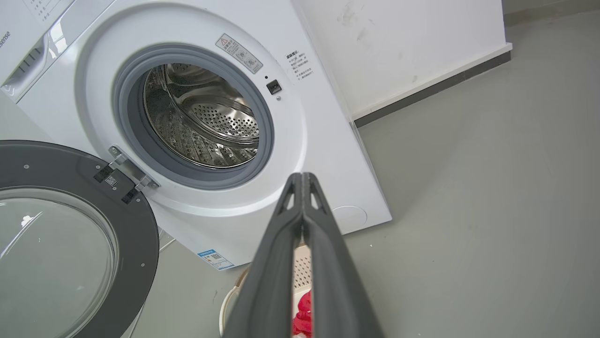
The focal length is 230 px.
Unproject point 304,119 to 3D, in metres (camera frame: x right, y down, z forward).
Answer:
(0.013, -0.093, 0.453)

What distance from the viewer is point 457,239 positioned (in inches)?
21.01

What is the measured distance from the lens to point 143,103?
0.523 m

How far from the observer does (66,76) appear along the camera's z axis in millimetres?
424

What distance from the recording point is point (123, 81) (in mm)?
442

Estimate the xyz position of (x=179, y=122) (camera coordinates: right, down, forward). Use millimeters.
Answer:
(-407, -152, 791)

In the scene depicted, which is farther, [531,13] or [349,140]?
[531,13]

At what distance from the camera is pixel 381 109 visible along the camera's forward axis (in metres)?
1.035

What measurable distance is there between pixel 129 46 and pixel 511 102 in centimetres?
106.7

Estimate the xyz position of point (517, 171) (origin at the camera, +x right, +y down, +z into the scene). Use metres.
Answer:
(0.565, 0.012, 0.574)

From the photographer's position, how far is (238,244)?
0.704 metres

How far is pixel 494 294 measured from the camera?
0.426 meters

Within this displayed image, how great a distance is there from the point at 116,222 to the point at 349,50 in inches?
36.62

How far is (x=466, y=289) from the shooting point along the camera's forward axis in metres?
0.455

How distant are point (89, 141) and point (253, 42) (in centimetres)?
43.8

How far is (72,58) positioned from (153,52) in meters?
0.157

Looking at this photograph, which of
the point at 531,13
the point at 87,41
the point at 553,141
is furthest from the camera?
the point at 531,13

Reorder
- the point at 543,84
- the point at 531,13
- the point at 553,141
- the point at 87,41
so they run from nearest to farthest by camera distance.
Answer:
the point at 87,41 → the point at 553,141 → the point at 543,84 → the point at 531,13

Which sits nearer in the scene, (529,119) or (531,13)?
(529,119)

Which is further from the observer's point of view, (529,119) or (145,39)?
(529,119)

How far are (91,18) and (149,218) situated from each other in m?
0.418

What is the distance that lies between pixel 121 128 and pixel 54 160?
0.132 m

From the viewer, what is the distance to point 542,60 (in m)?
0.808
